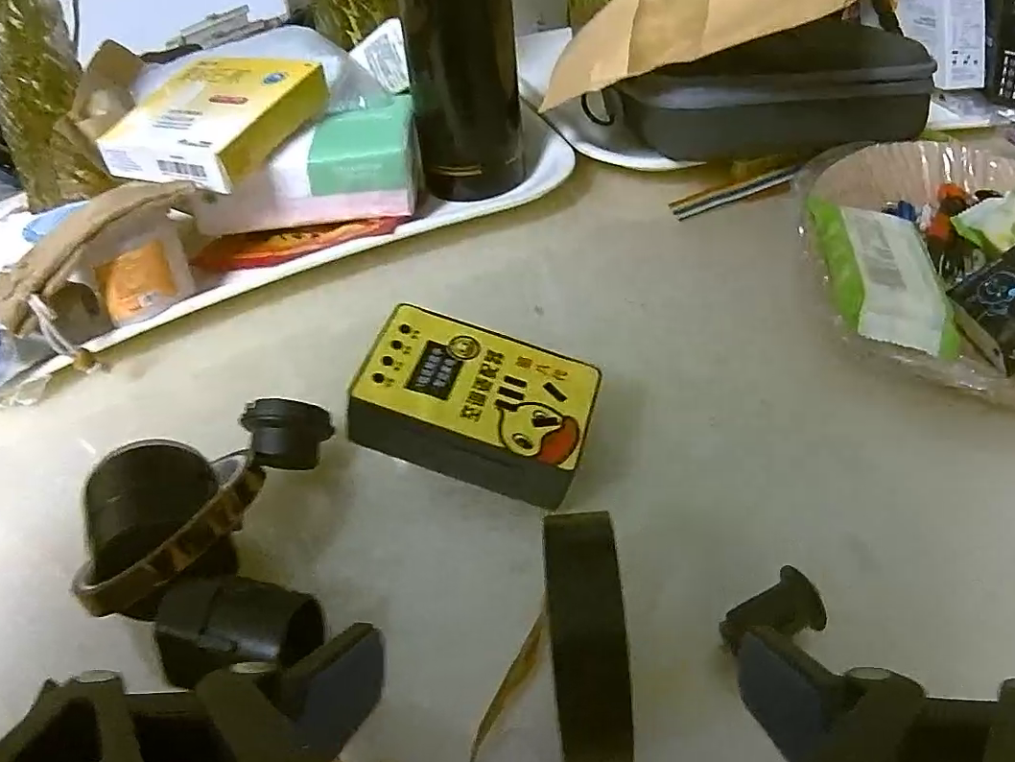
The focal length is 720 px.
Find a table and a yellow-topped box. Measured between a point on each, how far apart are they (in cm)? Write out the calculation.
Table: pixel (909, 526), depth ~ 25.5 cm
Yellow-topped box: pixel (479, 412), depth ~ 25.5 cm
Difference across the image ~ 16.9 cm
Depth difference = 25.5 - 25.5 = 0.0 cm
Distance = sqrt(difference across the image**2 + depth difference**2) = sqrt(16.9**2 + 0.0**2) = 16.9 cm
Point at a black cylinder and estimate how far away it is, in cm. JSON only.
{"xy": [239, 622], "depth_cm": 20.3}
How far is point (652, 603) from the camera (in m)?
0.24
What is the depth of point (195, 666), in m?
0.20
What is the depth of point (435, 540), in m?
0.27
